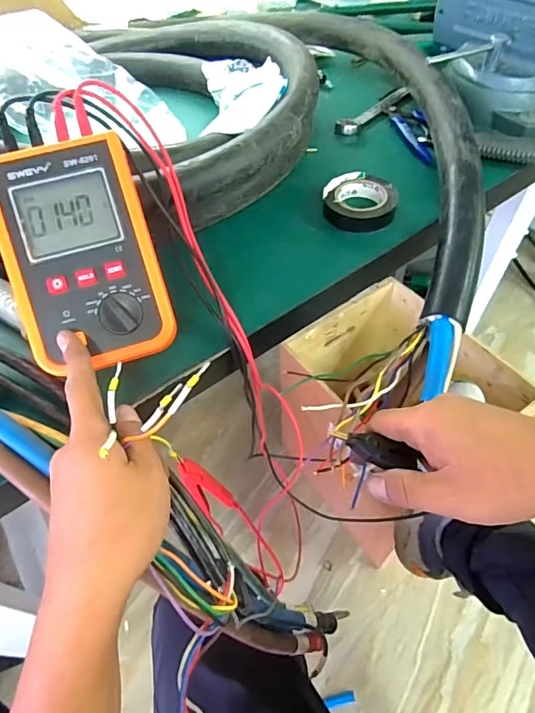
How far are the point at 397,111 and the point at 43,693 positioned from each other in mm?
657

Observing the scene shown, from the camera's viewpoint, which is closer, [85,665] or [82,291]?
[85,665]

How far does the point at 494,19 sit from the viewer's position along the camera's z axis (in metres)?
0.542

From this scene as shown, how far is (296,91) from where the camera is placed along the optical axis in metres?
0.470

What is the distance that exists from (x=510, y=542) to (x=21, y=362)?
456 millimetres

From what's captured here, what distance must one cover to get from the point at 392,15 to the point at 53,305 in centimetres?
84.3

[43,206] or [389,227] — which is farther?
[389,227]

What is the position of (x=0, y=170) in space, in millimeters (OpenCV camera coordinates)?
(-181, -126, 301)

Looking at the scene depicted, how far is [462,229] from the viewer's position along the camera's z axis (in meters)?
0.417

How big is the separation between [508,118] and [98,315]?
1.722 feet

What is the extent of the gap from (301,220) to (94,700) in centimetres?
41.2

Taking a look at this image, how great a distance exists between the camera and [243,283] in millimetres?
412

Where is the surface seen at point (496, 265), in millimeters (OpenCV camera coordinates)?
(452, -181, 911)

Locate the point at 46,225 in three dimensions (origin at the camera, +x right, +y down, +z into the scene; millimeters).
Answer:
(-154, -91, 310)

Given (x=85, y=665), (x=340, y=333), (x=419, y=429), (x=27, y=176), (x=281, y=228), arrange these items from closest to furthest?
(x=85, y=665), (x=419, y=429), (x=27, y=176), (x=281, y=228), (x=340, y=333)

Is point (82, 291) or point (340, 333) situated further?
point (340, 333)

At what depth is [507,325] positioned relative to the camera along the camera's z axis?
146.4 centimetres

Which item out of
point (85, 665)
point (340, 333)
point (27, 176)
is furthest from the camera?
point (340, 333)

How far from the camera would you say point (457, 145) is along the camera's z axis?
0.464m

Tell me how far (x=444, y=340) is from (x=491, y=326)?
1220 mm

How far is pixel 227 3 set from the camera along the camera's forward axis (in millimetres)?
792

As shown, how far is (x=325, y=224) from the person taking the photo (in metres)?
0.459

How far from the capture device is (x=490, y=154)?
1.718ft
